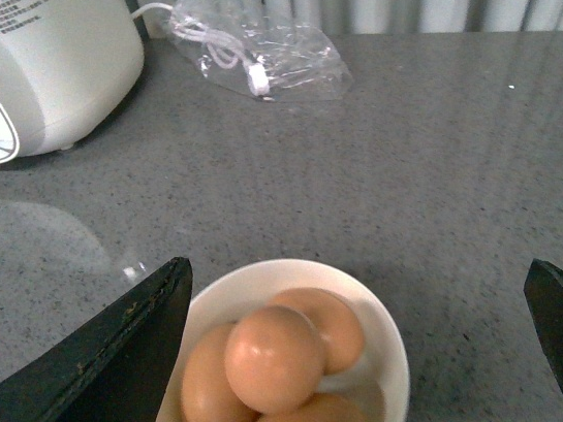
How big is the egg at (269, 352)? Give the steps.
Actual size ≈ 4.3 cm
Edges: (243, 318), (305, 400)
Size in pixels = sqrt((305 - 243)^2 + (400 - 318)^2) = 103 px
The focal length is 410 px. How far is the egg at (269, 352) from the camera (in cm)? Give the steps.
Distance from the camera = focal length * actual size / size in pixels = 410 * 4.3 / 103 = 17.1 cm
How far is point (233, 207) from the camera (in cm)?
32.5
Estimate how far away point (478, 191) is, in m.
0.324
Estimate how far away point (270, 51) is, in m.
0.419
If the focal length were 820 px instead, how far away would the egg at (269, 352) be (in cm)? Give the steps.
Distance from the camera = focal length * actual size / size in pixels = 820 * 4.3 / 103 = 34.2 cm
